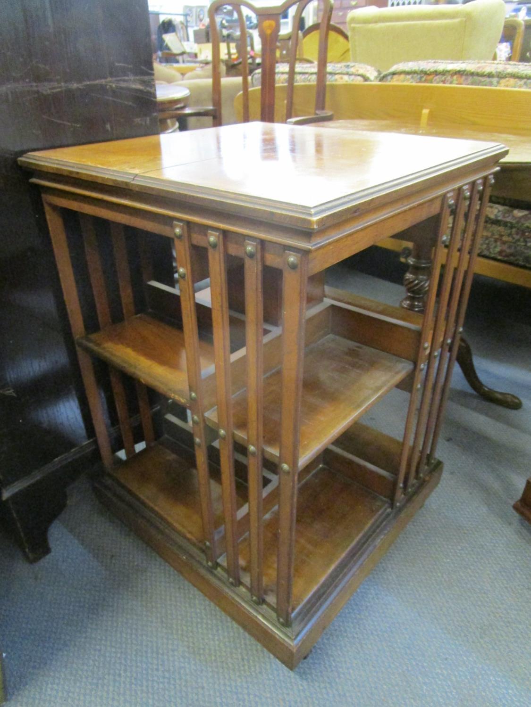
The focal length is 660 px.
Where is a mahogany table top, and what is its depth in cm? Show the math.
Position in the image: (271, 168)
Edges: (23, 165), (505, 154)
Size in the image = sqrt((505 - 23)^2 + (165 - 154)^2) = 482 px
True size ≈ 72.9 cm
Distance = focal length * true size / size in the image = 660 * 72.9 / 482 = 99.8 cm
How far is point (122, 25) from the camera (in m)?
1.186
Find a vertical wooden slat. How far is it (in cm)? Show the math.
Position in the image: (291, 423)
Edges: (282, 623), (294, 253)
Size in the image = sqrt((294 - 282)^2 + (623 - 253)^2) = 370 px
True size ≈ 52.2 cm
Distance = focal length * true size / size in the image = 660 * 52.2 / 370 = 93.1 cm
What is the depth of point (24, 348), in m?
1.235
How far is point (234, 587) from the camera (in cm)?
120.8
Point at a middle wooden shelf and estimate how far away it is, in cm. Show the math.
Position in the image: (323, 394)
Edges: (235, 438), (403, 359)
Size in the image = sqrt((403 - 235)^2 + (438 - 359)^2) = 186 px
True size ≈ 32.2 cm
Distance = focal length * true size / size in the image = 660 * 32.2 / 186 = 114.3 cm
